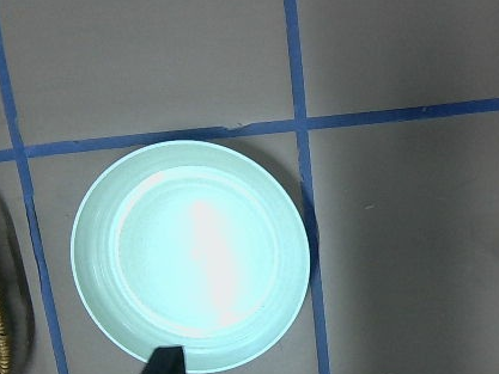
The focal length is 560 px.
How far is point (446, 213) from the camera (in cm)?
46.2
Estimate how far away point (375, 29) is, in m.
0.431
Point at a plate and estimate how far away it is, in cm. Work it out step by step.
Pixel: (192, 257)
Edge pixels: (73, 226), (306, 284)
Size in pixels = sqrt((306 - 73)^2 + (284 - 226)^2) = 240 px
Physical size: about 19.4 cm
Distance from the camera = focal length * physical size / size in pixels = 560 * 19.4 / 240 = 45.3 cm
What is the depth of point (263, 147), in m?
0.454
